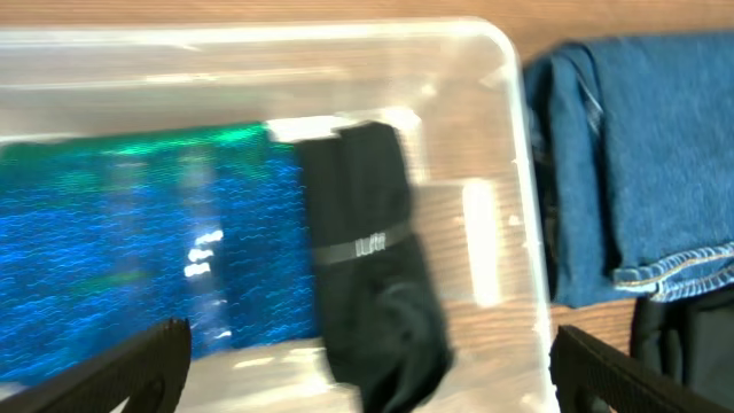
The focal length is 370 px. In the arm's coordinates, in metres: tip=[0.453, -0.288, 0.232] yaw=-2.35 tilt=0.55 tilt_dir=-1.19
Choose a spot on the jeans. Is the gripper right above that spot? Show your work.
Jeans: at (631, 95)
Where the gripper would land: (308, 263)
Gap right in the picture ≈ 0.289 m
Gap up in the picture ≈ 0.149 m
Picture right, in the arm's axes = (cos(yaw), sin(yaw)) = (cos(-2.35), sin(-2.35)) = (-0.703, -0.711)
Picture up, in the arm's axes = (-sin(yaw), cos(yaw)) = (0.711, -0.703)
Move = gap right × picture right + gap up × picture up = 0.289 × (-0.703, -0.711) + 0.149 × (0.711, -0.703) = (-0.097, -0.310) m
Goal = tip + move = (0.453, -0.288) + (-0.097, -0.310) = (0.356, -0.598) m
Length of the move = √((-0.097)² + (-0.310)²) = 0.325 m
Lined up (within 0.02 m)? 0.325 ≥ 0.02, so no
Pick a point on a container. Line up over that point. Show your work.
Container: at (419, 75)
Where the gripper would land: (308, 263)
Gap right in the picture ≈ 0.073 m
Gap up in the picture ≈ 0.135 m
Picture right, in the arm's axes = (cos(yaw), sin(yaw)) = (cos(-2.35), sin(-2.35)) = (-0.703, -0.711)
Picture up, in the arm's axes = (-sin(yaw), cos(yaw)) = (0.711, -0.703)
Move = gap right × picture right + gap up × picture up = 0.073 × (-0.703, -0.711) + 0.135 × (0.711, -0.703) = (0.045, -0.147) m
Goal = tip + move = (0.453, -0.288) + (0.045, -0.147) = (0.498, -0.435) m
Length of the move = √(0.045² + (-0.147)²) = 0.154 m
Lined up before moving (within 0.02 m)? 0.154 ≥ 0.02, so no
